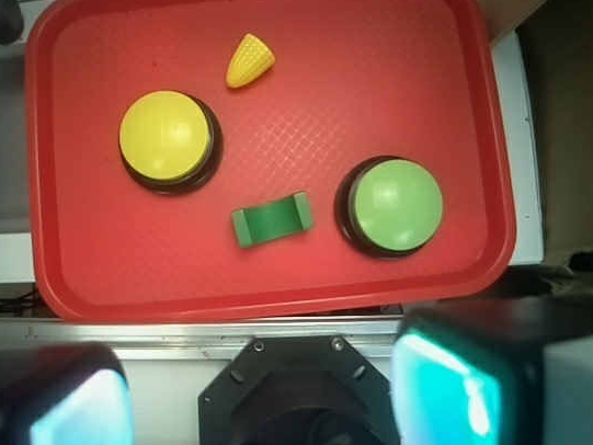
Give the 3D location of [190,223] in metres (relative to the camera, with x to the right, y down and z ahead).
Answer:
(-0.088, 0.000, 0.297)

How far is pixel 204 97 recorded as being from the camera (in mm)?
308

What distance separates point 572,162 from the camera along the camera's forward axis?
0.31 m

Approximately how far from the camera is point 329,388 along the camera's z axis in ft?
0.76

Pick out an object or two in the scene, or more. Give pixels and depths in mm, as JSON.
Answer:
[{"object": "tray", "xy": [64, 284], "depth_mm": 278}, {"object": "corn cob", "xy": [250, 61], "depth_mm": 297}, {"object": "yellow button", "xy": [163, 136], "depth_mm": 274}]

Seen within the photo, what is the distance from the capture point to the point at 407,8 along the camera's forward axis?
335mm

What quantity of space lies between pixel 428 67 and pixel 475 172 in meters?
0.10

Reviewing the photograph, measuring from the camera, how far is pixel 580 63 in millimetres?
298

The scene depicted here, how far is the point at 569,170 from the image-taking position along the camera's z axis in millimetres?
312

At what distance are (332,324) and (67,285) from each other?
22.2 centimetres

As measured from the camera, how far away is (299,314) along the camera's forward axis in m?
0.30

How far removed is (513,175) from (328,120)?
17.7 cm

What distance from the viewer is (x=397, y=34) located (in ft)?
1.09

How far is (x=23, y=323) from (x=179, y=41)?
0.28 metres

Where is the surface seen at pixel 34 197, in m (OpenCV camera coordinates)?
(-0.215, -0.021, 0.274)
